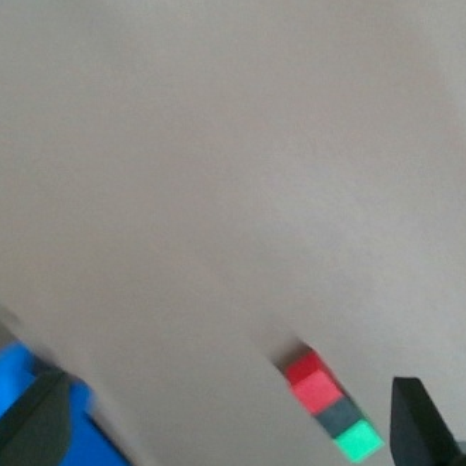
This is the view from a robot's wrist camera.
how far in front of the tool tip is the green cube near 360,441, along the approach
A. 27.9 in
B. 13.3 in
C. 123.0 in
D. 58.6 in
B. 13.3 in
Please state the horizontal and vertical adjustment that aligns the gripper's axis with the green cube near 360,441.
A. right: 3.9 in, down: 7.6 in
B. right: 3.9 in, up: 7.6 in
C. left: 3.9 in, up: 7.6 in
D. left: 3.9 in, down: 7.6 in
A. right: 3.9 in, down: 7.6 in
